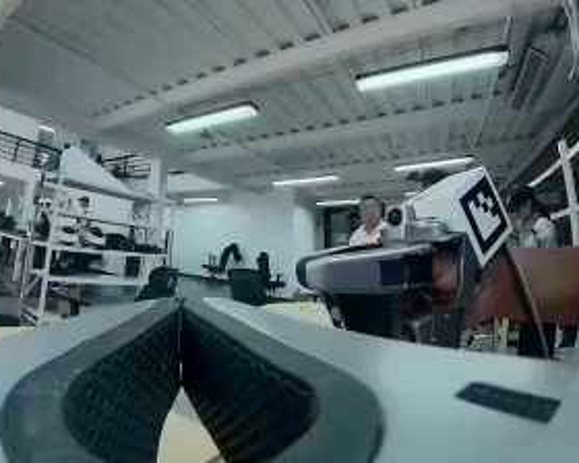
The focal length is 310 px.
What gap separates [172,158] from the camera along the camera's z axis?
4.402 metres

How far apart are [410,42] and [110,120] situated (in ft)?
11.746

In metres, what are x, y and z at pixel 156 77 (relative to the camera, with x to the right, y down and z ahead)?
(-1.310, -1.576, 2.738)

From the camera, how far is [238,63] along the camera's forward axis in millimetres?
2653

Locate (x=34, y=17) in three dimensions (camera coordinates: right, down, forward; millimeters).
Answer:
(-1962, -1680, 1521)

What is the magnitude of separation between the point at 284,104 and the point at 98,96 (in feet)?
7.533

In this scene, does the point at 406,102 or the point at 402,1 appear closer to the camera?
the point at 402,1

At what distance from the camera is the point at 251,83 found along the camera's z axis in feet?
9.021

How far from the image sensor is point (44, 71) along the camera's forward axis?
2286mm

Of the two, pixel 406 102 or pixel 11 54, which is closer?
pixel 11 54

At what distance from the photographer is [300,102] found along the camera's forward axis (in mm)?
3546

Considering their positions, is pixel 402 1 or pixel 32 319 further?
pixel 32 319

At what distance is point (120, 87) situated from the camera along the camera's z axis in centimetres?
283.5

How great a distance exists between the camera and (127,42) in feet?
6.872

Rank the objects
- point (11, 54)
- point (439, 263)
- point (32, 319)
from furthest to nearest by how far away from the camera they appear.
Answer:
point (32, 319) → point (11, 54) → point (439, 263)

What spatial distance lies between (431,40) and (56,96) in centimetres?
414.3

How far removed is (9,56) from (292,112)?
3390mm

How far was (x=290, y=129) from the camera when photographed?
432.0 cm

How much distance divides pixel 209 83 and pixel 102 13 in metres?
1.304

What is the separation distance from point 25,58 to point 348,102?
12.002 feet

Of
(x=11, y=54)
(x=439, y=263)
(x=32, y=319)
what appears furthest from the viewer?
(x=32, y=319)

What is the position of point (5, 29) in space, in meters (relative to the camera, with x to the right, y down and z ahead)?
(-2.378, -1.686, 1.546)

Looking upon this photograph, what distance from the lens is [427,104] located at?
12.336ft
